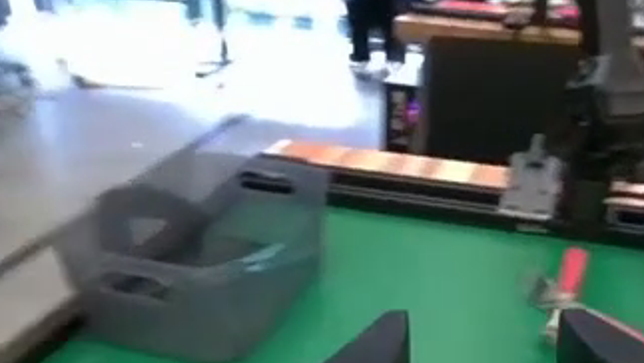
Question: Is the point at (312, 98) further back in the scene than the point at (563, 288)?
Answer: Yes.

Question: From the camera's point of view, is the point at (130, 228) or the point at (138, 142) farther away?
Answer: point at (138, 142)

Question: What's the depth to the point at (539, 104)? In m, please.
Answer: 1.72

